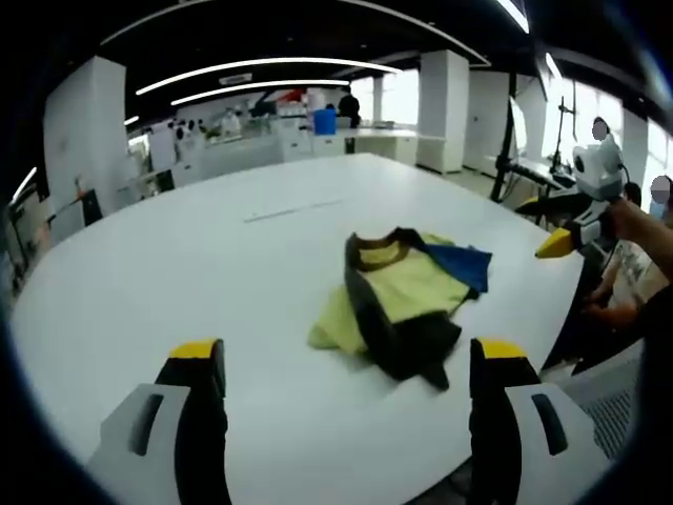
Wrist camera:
distance from camera to the round white table at x=210, y=263 (centimetres)? Just the number.
Answer: 36.1
Give me the range from the camera to the blue bin at x=325, y=121. Report lengths in centimetres. Just the number.
Answer: 241.3
Compute the norm of the vector from the round white table at x=210, y=263 to the blue bin at x=325, y=121. Report lengths in centimetres. Just the number.
Answer: 258.8
Please determine how far apart point x=265, y=402 and point x=273, y=140 are. Report lengths in centimetres. Just the number.
Answer: 114.9
Can you tell how far point x=338, y=139 is from the camera (centimetres)? Just the number.
Answer: 240.0
Work out how far point x=265, y=402 is from the camera's viewpoint. Report lengths in centimetres. Just the number.
Answer: 17.3
